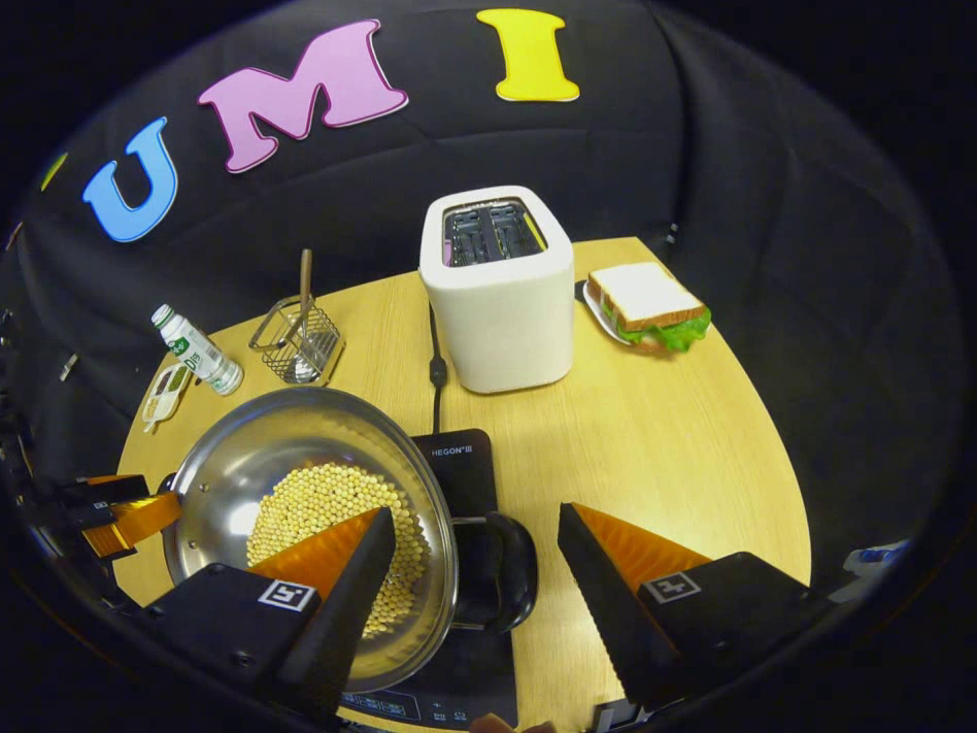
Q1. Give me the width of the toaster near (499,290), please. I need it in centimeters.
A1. about 10.9 cm

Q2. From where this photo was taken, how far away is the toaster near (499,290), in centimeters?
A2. about 22.8 cm

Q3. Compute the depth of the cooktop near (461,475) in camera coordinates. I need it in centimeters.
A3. about 24.4 cm

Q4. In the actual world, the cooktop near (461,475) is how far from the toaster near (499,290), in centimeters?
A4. about 16.0 cm

